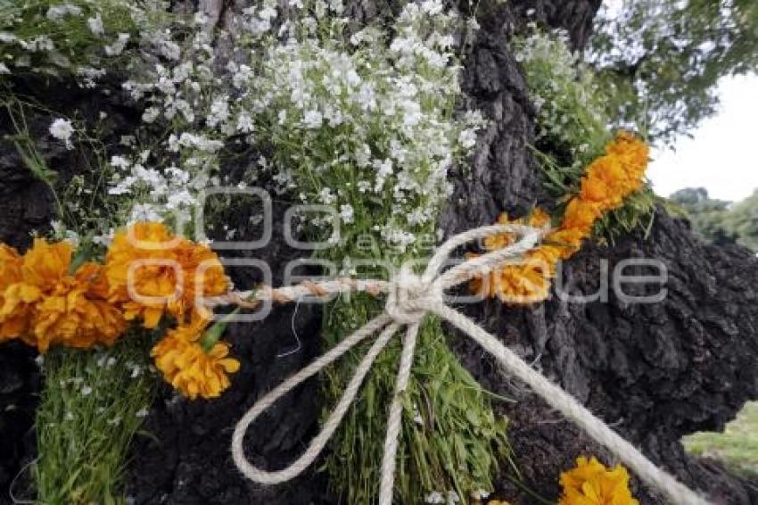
Prompt: Let me know the depth of the rope knot located at <410, 297>. Tell me briefly.
Response: The depth of the rope knot located at <410, 297> is 786 mm.

Prompt: I want to know how far pixel <696, 285> is from the camera. Tell me briefly.
Response: From the viewpoint of this photo, pixel <696, 285> is 1134 mm away.

Prompt: 1200 mm: is pixel <175, 122> farther than that from the camera?
Response: nope

